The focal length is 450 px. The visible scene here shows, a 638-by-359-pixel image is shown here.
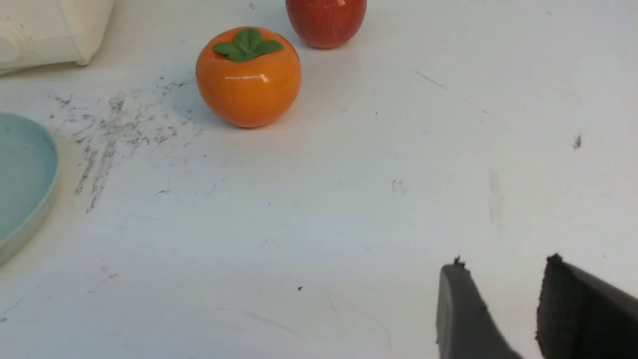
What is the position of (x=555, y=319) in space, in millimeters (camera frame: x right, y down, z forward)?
(51, 29, 102)

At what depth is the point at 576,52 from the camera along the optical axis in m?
0.47

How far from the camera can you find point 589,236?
0.29 meters

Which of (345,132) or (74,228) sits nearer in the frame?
(74,228)

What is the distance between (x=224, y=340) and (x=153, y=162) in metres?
0.16

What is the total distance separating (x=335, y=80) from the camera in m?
0.43

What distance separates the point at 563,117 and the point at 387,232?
0.672 ft

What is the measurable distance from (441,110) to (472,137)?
43mm

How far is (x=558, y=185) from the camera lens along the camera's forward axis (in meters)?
0.32

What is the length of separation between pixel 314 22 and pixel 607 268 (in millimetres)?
316

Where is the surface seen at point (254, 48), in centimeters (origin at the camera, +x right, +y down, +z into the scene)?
(-5.7, -10.8, 34.8)

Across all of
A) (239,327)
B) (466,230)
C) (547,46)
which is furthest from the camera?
(547,46)

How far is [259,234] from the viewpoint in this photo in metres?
0.29

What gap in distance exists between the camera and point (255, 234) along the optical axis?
0.29 m

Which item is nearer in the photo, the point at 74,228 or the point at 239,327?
the point at 239,327

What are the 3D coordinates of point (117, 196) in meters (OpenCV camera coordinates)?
(-0.146, 0.006, 0.314)

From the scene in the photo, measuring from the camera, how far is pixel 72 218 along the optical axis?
0.982ft

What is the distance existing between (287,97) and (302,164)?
56 millimetres

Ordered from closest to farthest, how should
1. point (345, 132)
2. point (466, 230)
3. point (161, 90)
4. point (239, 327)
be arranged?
1. point (239, 327)
2. point (466, 230)
3. point (345, 132)
4. point (161, 90)

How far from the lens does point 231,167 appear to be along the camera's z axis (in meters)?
0.34

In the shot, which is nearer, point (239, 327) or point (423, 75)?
point (239, 327)

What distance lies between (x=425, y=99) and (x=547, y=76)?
128 mm

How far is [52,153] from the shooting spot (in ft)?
1.10
